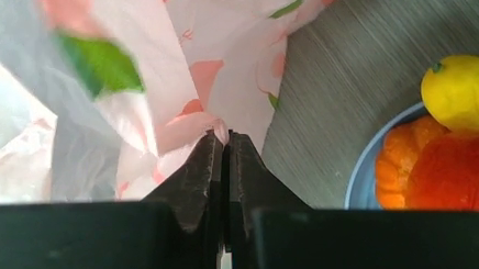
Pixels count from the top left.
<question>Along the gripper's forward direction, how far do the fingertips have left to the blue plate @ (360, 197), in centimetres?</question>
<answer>6.5</answer>
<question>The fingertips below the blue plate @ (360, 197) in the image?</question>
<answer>no</answer>
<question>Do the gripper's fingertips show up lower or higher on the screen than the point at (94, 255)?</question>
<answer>higher</answer>
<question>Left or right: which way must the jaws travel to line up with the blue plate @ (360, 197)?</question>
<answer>right</answer>
